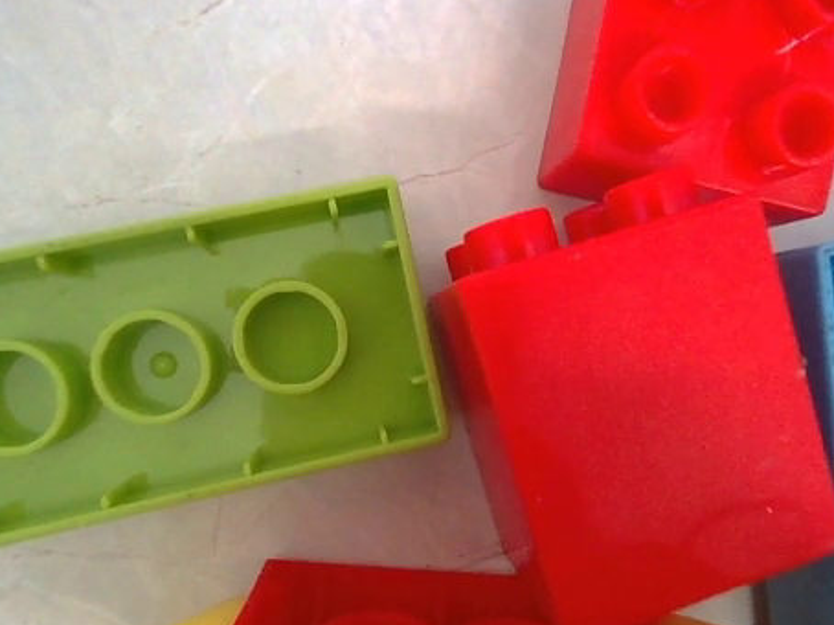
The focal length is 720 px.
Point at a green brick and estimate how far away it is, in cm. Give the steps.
Pixel: (76, 381)
Edges: (112, 233), (168, 504)
Size in the image = √((168 − 112)² + (504 − 233)²) = 277 px
Actual size ≈ 3.1 cm
Distance = focal length × actual size / size in the image = 720 × 3.1 / 277 = 8.1 cm
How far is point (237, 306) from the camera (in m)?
0.089
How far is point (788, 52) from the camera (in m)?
0.082
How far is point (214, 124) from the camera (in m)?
0.093
